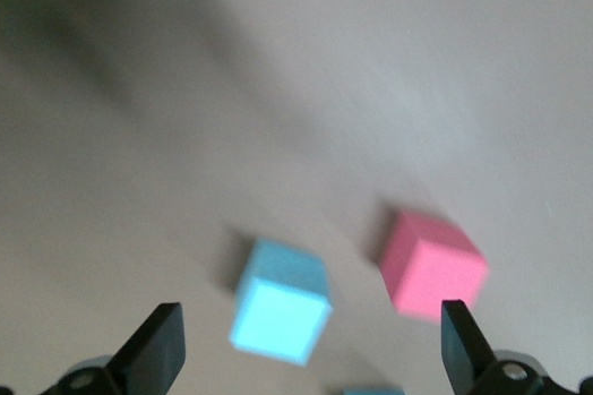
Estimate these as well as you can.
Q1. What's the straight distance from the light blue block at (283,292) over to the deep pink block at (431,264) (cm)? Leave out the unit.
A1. 11.4

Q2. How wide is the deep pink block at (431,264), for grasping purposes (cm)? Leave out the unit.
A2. 8.5

